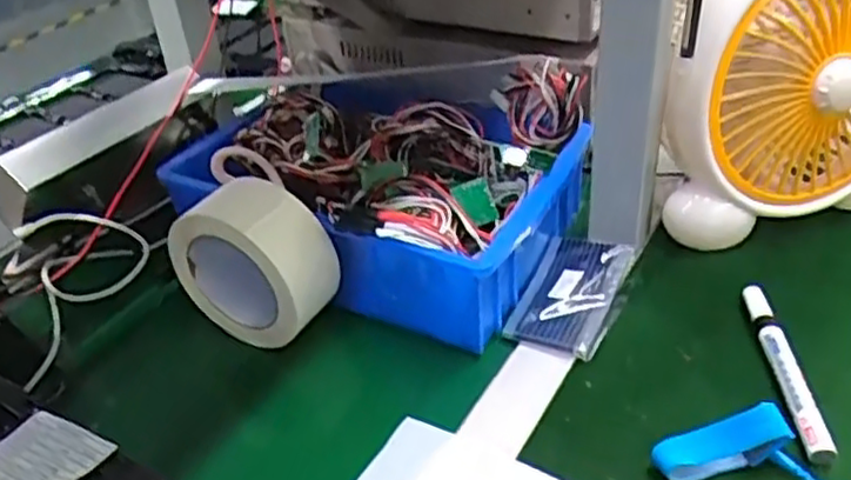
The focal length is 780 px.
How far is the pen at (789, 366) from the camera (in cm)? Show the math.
Opposite edges: (751, 284), (827, 465)
Actual size across the view ~ 12.4 cm
Apparent size = sqrt((827 - 751)**2 + (465 - 284)**2) = 196 px
Distance from the camera = focal length * actual size / apparent size = 780 * 12.4 / 196 = 49.3 cm
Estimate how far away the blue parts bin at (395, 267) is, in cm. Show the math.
Opposite edges: (157, 176), (581, 176)
Actual size across the view ~ 34.0 cm
Apparent size = 581 - 157 = 424 px
Distance from the camera = focal length * actual size / apparent size = 780 * 34.0 / 424 = 62.5 cm
